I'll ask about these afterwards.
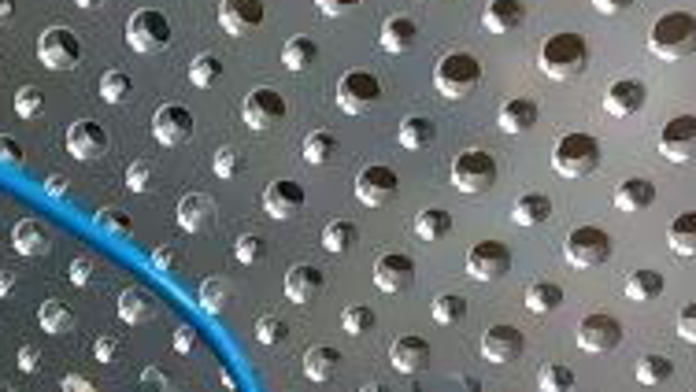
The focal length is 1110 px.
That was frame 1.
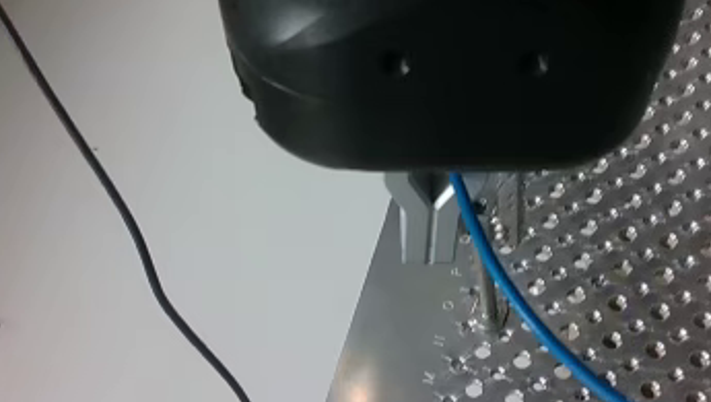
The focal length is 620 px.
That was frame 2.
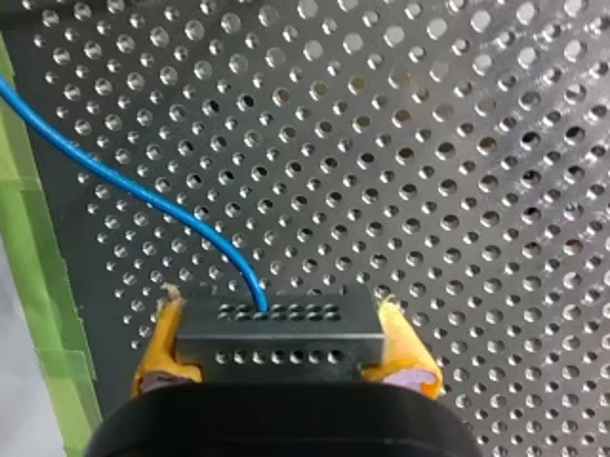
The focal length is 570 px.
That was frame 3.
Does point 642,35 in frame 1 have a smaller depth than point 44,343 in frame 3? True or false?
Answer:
True.
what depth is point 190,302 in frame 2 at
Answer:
Approx. 37.3 centimeters.
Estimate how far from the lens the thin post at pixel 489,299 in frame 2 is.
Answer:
Approx. 31.0 centimeters.
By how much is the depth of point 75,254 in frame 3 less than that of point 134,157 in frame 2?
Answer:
7.3 centimeters.
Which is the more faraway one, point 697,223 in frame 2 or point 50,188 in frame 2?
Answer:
Point 50,188 in frame 2.
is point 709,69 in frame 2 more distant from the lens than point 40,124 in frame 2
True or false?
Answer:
False.
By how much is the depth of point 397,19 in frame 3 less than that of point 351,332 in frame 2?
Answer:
5.5 centimeters.
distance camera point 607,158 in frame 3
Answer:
Approx. 29.3 centimeters.
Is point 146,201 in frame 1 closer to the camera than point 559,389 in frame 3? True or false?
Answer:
True.
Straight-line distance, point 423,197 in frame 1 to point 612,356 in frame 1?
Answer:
Approx. 5.4 centimeters.
